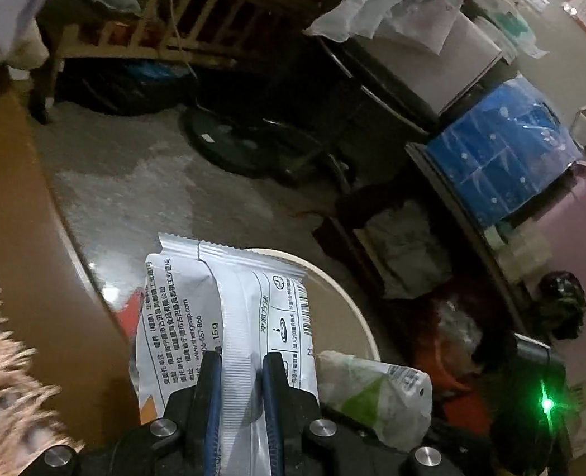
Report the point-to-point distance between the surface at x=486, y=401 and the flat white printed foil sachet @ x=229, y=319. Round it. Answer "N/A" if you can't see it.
1.02 metres
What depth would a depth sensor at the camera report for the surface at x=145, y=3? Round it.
0.66 metres
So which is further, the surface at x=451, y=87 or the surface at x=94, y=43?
the surface at x=451, y=87
